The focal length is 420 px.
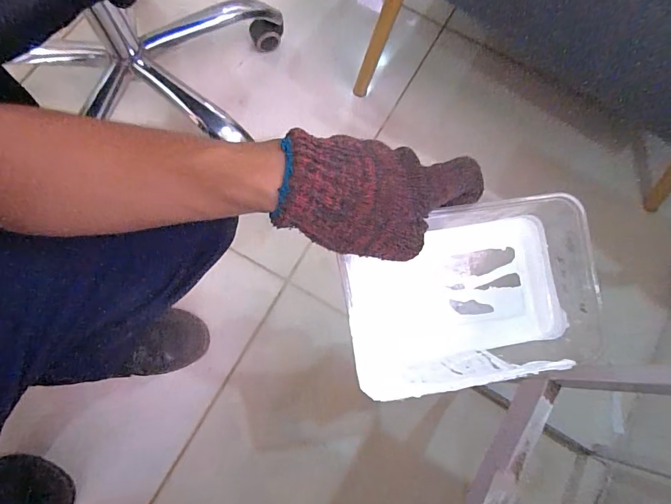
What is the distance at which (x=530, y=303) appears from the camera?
0.329 meters

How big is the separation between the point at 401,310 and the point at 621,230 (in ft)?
2.202

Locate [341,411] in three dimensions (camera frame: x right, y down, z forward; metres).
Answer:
(0.009, 0.241, 0.634)

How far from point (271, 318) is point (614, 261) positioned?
0.628 m

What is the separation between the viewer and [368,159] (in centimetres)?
24.2

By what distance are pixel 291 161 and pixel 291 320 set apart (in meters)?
0.481

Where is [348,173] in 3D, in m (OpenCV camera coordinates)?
(0.007, -0.044, 0.235)

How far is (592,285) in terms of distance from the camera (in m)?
0.284

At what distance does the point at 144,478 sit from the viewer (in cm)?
61.3

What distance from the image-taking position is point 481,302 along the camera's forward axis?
0.330 meters

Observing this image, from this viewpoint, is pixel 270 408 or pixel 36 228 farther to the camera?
pixel 270 408

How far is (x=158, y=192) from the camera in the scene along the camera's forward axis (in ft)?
0.799

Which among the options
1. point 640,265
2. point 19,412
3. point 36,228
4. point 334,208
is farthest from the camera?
point 640,265

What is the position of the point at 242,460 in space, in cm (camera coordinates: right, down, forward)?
(-14.0, 31.2, 62.7)

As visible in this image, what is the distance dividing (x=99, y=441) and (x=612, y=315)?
33.82 inches

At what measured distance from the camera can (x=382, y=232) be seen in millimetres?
250

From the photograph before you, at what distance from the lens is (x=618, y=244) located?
77.3 cm

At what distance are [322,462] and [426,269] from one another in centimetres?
42.1

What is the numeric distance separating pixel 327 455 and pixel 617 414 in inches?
18.99

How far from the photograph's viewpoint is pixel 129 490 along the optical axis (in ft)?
1.990

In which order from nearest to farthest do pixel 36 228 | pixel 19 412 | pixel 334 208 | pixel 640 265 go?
1. pixel 334 208
2. pixel 36 228
3. pixel 19 412
4. pixel 640 265

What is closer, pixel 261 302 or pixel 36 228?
pixel 36 228
